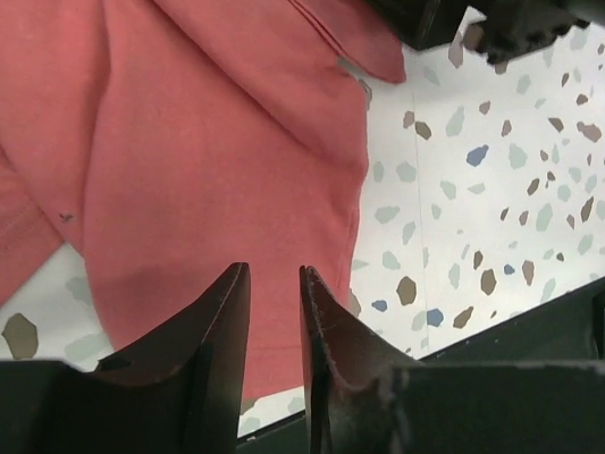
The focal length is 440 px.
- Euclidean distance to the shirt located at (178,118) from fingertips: 90 millimetres
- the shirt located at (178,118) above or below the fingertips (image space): above
